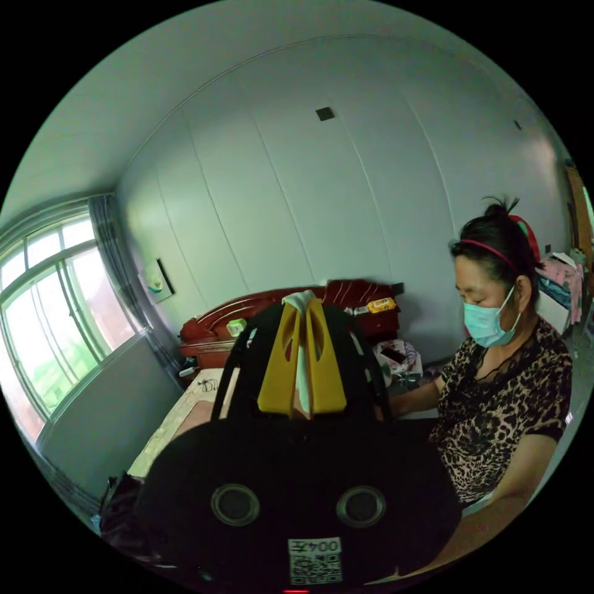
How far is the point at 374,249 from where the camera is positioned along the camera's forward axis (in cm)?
123.9

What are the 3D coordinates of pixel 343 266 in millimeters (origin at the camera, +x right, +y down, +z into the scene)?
(338, -279, 1344)

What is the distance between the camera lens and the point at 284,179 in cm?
114.4

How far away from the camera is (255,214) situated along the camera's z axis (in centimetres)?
130.9

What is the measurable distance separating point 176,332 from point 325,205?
2554 mm

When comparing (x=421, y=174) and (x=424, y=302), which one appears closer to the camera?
(x=421, y=174)

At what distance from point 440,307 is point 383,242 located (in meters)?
0.829

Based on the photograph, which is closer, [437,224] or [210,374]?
[437,224]

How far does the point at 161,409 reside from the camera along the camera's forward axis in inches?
68.08

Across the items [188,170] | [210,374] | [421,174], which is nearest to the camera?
[421,174]

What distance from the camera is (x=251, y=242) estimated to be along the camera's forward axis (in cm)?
141.4

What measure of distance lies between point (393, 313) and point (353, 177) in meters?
1.063

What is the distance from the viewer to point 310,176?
1.100 meters

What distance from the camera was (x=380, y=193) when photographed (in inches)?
41.59

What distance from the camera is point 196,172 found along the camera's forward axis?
1.217 m

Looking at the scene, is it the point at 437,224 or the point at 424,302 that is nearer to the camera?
the point at 437,224

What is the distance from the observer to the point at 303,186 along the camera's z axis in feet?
3.760

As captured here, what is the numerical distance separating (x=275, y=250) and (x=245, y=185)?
2.052ft

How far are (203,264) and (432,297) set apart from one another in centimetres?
222.2

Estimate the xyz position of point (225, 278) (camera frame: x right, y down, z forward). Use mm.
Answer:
(-743, -224, 1616)

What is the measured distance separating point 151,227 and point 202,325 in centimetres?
140.1

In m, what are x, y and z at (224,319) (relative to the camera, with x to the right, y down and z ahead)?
(-0.807, 0.189, 1.726)

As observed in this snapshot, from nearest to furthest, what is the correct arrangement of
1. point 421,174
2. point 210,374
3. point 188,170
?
point 421,174 < point 188,170 < point 210,374
